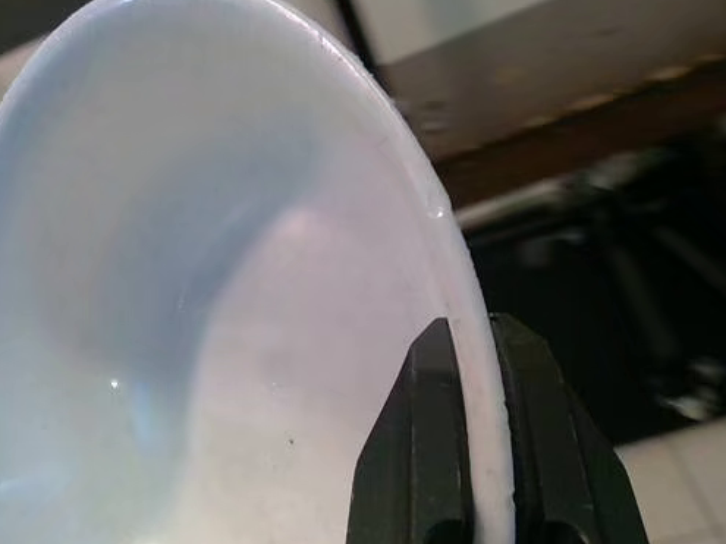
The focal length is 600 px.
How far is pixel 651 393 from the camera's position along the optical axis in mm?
934

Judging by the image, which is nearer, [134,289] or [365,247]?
[365,247]

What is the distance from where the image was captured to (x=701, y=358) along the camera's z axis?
0.91 meters

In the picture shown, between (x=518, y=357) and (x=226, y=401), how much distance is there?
3.59 inches

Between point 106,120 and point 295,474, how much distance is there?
8.9cm

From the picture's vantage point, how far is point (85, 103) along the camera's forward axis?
0.427 feet

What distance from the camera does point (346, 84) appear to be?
0.258ft

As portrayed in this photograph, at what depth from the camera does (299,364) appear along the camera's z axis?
0.13 meters

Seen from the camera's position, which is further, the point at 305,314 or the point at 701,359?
the point at 701,359

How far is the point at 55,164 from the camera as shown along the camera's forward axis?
14.3 cm

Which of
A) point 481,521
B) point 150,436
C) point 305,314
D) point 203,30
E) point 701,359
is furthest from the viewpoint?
point 701,359

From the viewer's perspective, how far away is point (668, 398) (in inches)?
35.88

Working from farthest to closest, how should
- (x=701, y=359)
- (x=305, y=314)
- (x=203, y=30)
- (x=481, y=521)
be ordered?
(x=701, y=359) → (x=305, y=314) → (x=203, y=30) → (x=481, y=521)

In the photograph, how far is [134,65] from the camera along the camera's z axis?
0.392ft

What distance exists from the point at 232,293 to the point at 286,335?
0.02 m

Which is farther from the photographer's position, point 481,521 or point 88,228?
point 88,228

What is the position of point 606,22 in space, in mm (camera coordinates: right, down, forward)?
(315, -323, 742)

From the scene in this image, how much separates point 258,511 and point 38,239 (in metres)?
0.09

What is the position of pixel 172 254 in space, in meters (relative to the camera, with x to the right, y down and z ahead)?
(-0.048, -0.005, 0.154)

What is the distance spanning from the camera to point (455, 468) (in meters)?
0.07

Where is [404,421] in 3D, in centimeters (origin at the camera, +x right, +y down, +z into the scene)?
(0.5, 1.9, 7.6)

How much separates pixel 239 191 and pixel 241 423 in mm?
55
